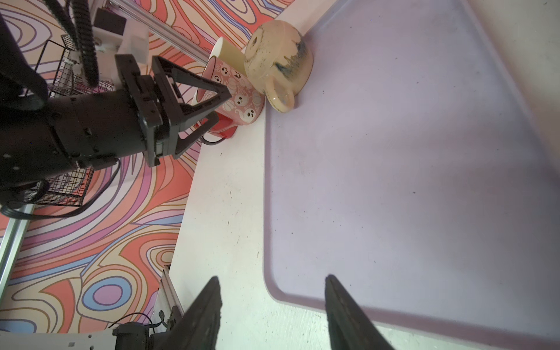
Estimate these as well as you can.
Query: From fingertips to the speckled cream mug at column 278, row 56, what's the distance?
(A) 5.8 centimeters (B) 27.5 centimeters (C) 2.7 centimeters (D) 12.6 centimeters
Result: (B) 27.5 centimeters
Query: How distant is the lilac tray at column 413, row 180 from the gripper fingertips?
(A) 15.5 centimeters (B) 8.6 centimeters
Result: (A) 15.5 centimeters
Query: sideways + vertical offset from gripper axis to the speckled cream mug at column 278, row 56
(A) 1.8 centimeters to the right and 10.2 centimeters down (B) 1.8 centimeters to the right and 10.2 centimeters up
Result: (B) 1.8 centimeters to the right and 10.2 centimeters up
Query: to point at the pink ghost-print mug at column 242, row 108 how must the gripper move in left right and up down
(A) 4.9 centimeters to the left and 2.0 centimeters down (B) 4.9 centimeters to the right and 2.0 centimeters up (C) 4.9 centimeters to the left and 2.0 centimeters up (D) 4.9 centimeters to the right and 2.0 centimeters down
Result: (C) 4.9 centimeters to the left and 2.0 centimeters up
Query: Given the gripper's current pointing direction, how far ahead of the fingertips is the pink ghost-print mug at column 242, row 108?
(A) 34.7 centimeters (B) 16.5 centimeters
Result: (A) 34.7 centimeters
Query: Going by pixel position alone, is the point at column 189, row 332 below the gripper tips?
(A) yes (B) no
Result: (A) yes
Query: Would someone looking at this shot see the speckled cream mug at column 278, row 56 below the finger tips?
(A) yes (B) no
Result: (B) no
